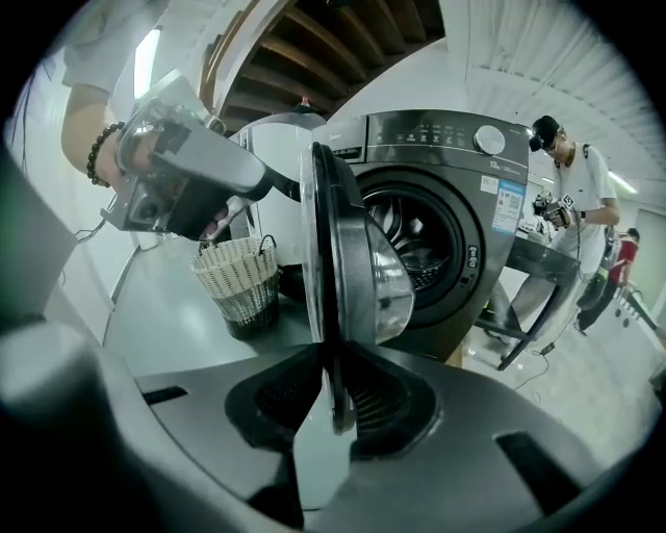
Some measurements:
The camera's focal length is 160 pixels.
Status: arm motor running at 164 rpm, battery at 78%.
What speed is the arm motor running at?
The arm motor is running at 164 rpm.

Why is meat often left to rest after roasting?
Resting lets the juices settle back through the meat so it stays moist when carved.

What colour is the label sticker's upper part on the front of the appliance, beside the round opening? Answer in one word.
Blue

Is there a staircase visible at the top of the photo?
Yes, there is.

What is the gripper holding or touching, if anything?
The washing machine's open door

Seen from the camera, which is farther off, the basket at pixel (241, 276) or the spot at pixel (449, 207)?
the basket

